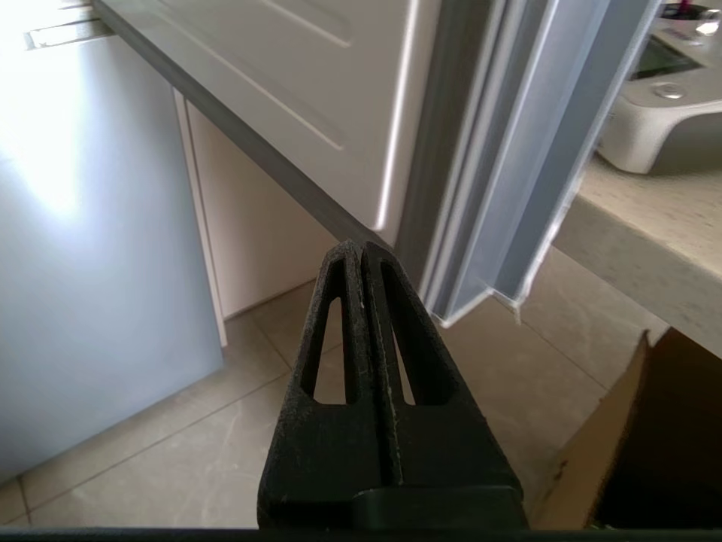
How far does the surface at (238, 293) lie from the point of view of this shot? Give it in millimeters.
About 1073 millimeters
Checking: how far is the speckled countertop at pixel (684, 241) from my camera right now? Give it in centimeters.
About 26.9 centimeters
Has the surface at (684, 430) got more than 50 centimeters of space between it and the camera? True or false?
True
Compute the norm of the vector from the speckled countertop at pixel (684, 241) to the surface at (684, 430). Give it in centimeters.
About 72.4 centimeters
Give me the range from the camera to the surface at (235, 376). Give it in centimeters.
About 109.1 centimeters
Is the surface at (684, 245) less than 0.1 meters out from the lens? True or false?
False
